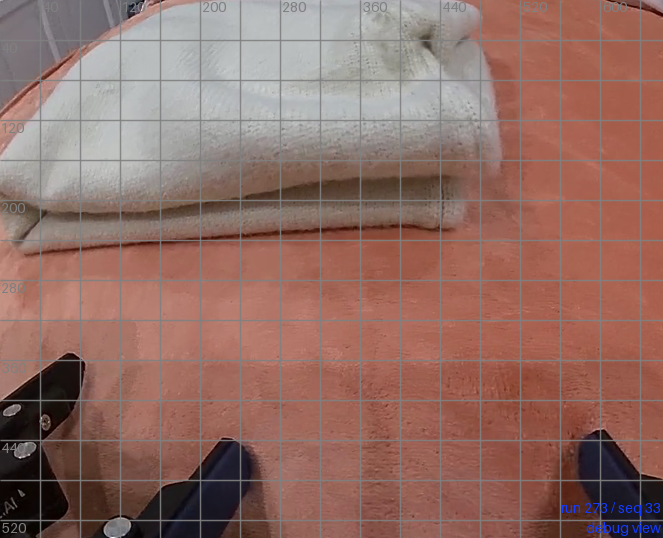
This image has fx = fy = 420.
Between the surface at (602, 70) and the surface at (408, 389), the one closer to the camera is the surface at (408, 389).
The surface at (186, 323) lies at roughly 141 mm from the camera.
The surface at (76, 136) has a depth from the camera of 165 mm.
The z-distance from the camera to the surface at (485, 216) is 153 mm.
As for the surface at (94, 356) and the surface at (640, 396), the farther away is the surface at (94, 356).
